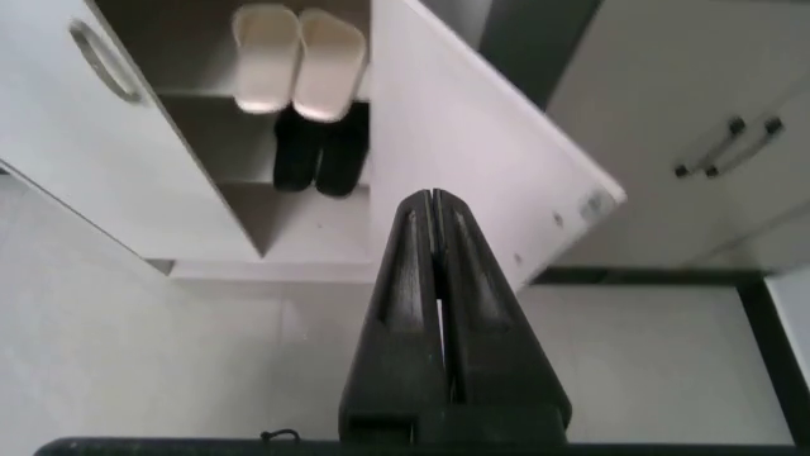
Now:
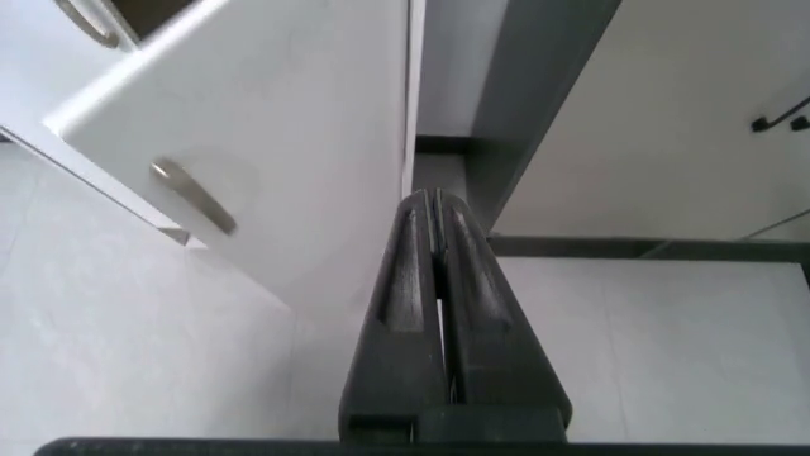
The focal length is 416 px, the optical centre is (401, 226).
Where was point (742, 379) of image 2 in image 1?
[693, 395]
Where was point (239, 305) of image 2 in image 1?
[223, 332]
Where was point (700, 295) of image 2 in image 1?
[654, 318]
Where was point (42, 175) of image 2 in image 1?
[26, 204]
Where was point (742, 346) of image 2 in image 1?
[692, 365]
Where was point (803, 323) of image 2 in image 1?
[743, 343]
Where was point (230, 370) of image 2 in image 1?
[212, 396]
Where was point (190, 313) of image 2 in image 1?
[173, 340]
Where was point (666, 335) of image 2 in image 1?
[625, 355]
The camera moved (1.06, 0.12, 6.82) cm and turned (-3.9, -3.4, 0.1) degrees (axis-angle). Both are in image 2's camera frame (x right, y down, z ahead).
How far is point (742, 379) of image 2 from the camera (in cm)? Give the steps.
Match in image 1: (693, 395)
Lens distortion: small
With the camera's turn undone = (693, 395) rotated by (3.9, 3.4, -0.1) degrees = (724, 369)
Disparity in x = 724 - 742 = -18 px
Pixels from centre = 724 - 401 = 323 px
Depth = (focal length × move right - pixels from centre × move ahead) / disparity = (416 × 1.06 - 323 × 6.82) / (-18) = (440.96 - 2202.86) / (-18) = -1761.9 / (-18) = 97.9 cm
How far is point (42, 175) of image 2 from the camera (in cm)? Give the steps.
Match in image 1: (26, 204)
Lens distortion: small
With the camera's turn undone = (26, 204) rotated by (3.9, 3.4, -0.1) degrees = (67, 178)
Disparity in x = 67 - 42 = 25 px
Pixels from centre = 67 - 401 = -334 px
Depth = (focal length × move right - pixels from centre × move ahead) / disparity = (416 × 1.06 - (-334) × 6.82) / 25 = (440.96 - (-2277.88)) / 25 = 2718.84 / 25 = 108.8 cm
